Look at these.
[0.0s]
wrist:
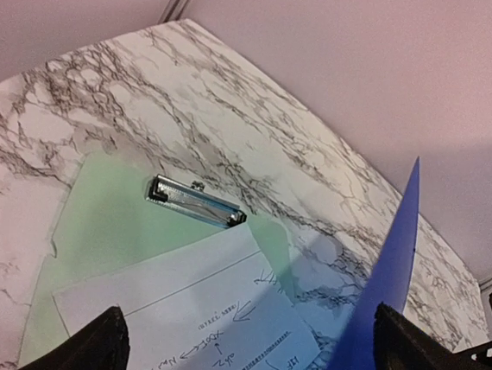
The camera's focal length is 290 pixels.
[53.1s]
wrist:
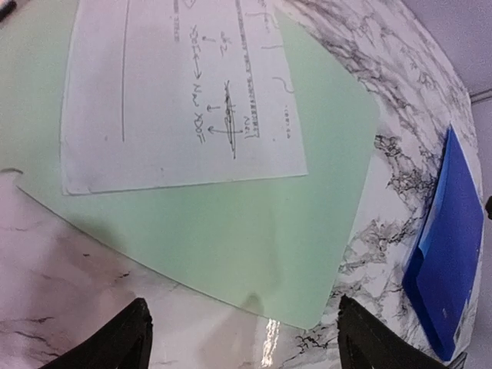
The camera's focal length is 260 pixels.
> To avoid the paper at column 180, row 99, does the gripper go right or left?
right
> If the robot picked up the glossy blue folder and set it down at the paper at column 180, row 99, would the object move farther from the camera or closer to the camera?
closer
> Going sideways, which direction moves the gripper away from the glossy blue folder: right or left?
left
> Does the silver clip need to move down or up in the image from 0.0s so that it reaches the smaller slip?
down
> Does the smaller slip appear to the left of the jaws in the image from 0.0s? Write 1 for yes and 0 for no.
1
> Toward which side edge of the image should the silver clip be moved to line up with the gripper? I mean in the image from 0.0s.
right
